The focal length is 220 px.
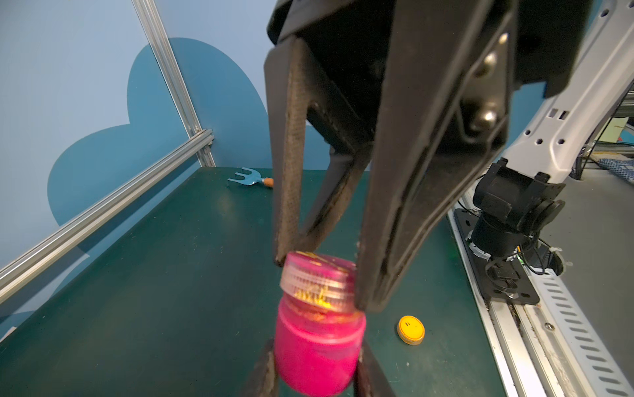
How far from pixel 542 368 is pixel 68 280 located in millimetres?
752

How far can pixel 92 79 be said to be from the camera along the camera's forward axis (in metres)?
0.447

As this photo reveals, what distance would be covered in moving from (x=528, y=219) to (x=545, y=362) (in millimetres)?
163

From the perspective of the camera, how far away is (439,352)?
0.276 metres

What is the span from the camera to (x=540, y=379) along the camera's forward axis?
0.252 metres

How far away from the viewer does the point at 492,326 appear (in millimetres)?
299

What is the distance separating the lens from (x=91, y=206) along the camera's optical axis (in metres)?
0.442

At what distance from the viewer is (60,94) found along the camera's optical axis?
15.81 inches

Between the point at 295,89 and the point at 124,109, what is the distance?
2.016 ft

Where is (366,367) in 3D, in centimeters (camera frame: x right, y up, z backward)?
(1.7, -5.6, -7.5)

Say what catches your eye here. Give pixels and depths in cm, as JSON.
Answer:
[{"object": "lid", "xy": [316, 281], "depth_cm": 7.2}]

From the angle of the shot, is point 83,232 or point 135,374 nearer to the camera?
point 135,374

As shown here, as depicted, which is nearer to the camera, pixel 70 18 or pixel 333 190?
pixel 333 190

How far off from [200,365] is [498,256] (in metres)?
0.458

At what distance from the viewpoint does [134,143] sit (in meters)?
0.524

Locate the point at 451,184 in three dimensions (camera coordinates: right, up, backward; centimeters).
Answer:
(4.9, 0.4, -8.2)

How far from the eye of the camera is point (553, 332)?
28.8 centimetres

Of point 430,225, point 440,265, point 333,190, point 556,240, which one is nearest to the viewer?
point 430,225
